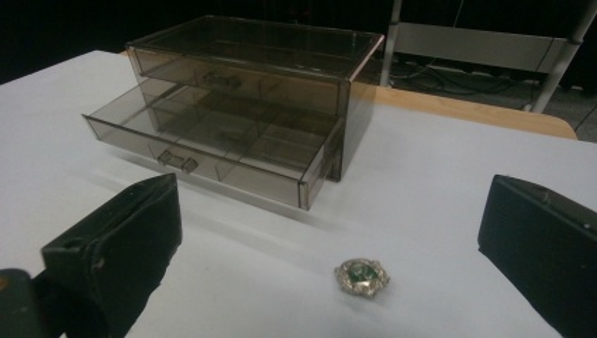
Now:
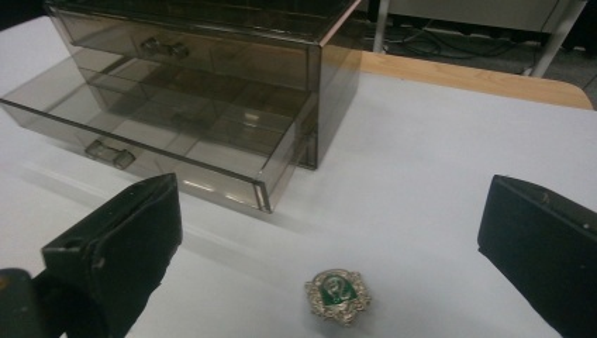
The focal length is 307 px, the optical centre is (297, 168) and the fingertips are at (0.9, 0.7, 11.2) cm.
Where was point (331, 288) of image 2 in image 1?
[357, 271]
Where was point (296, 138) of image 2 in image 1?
[325, 154]
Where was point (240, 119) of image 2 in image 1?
[278, 137]
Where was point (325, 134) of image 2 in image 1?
[348, 153]
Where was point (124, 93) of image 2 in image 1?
[176, 115]
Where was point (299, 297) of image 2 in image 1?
[330, 278]
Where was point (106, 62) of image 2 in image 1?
[163, 89]
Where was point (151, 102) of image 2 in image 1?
[201, 123]
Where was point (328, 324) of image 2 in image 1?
[354, 299]
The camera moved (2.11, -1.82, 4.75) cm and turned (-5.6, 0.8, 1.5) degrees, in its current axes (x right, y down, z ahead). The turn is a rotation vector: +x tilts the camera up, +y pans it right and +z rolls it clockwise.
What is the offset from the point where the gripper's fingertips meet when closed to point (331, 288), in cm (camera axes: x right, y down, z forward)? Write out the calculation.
In image 1: (357, 271)
Lens distortion: small
With the camera's turn undone = (357, 271) rotated by (5.6, -0.8, -1.5) degrees = (353, 237)
Parallax in y = 237 − 288 = -51 px
Pixels from centre = 237 − 168 = 69 px
Depth = (focal length × move down − pixels from centre × move ahead) / parallax = (307 × (-1.82) − 69 × 4.75) / (-51) = (-558.74 − 327.75) / (-51) = -886.49 / (-51) = 17.4 cm
Right of the camera = (x − centre x) × depth / focal length = (331 − 297) × 17.4 / 307 = 1.9 cm
Down from the camera = (y − centre y) × depth / focal length = (288 − 168) × 17.4 / 307 = 6.8 cm
From the fingertips = (right, down, depth) − fingertips = (1.9, 6.8, 17.4) − (0.9, 0.7, 11.2) = (1.0, 6.1, 6.2) cm
If I closed now, would that point be between the fingertips? no
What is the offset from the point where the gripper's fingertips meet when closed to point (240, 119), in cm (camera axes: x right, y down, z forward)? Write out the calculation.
In image 1: (278, 137)
Lens distortion: small
With the camera's turn undone = (278, 137) rotated by (5.6, -0.8, -1.5) degrees = (272, 107)
Parallax in x = 272 − 240 = 32 px
Pixels from centre = 272 − 297 = -25 px
Depth = (focal length × move right − pixels from centre × move ahead) / parallax = (307 × 2.11 − (-25) × 4.75) / 32 = (647.77 − (-118.75)) / 32 = 766.52 / 32 = 24.0 cm
Right of the camera = (x − centre x) × depth / focal length = (240 − 297) × 24.0 / 307 = -4.5 cm
Down from the camera = (y − centre y) × depth / focal length = (119 − 168) × 24.0 / 307 = -3.8 cm
From the fingertips = (right, down, depth) − fingertips = (-4.5, -3.8, 24.0) − (0.9, 0.7, 11.2) = (-5.4, -4.5, 12.8) cm
If I closed now, would that point be between the fingertips? no
